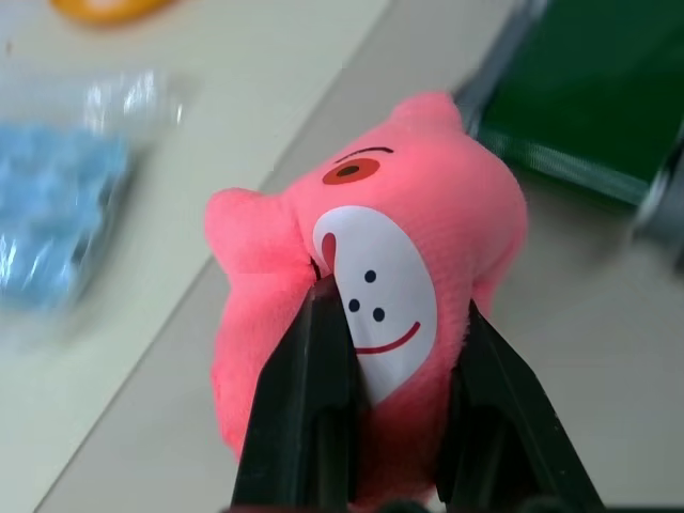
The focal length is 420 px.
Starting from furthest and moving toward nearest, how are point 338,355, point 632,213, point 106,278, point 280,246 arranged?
1. point 106,278
2. point 632,213
3. point 280,246
4. point 338,355

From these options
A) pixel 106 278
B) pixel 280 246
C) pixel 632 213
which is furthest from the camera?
pixel 106 278

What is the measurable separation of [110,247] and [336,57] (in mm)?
227

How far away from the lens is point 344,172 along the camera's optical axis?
0.08 meters

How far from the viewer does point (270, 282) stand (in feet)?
0.34

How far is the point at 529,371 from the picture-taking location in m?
0.06

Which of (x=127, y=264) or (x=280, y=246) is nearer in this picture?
(x=280, y=246)

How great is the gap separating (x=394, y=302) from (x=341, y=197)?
2.4 centimetres

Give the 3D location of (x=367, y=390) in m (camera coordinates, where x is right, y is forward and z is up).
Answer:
(0.004, 0.065, -0.021)

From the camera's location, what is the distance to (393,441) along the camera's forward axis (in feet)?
0.21

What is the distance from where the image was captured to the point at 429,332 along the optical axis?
0.06m

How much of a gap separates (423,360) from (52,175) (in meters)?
0.35

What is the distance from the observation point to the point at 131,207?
12.72 inches

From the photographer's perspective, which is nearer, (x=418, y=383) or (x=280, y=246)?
(x=418, y=383)

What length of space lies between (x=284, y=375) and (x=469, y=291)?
0.106ft

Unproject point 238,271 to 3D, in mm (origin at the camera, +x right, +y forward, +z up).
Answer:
(-26, 110, -3)

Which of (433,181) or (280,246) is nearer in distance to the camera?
(433,181)

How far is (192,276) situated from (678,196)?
265mm

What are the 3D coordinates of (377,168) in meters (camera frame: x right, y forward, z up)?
(0.007, 0.078, 0.017)

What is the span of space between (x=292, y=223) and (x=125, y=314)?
23.6 centimetres

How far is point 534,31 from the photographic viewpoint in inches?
8.04

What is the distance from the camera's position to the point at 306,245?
0.312 feet

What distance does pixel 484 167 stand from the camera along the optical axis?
7.6cm
